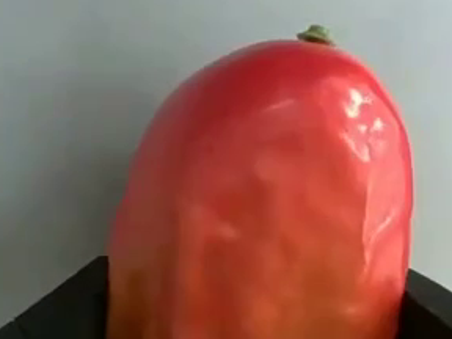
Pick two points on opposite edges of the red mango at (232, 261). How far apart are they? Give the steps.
Physical size ≈ 4.9 cm
Opposite edges: (108, 255), (406, 270)
Size in the image = sqrt((406 - 108)^2 + (270 - 255)^2) = 298 px
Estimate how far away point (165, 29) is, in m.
0.124
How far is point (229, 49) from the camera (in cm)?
12.9
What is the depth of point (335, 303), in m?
0.077
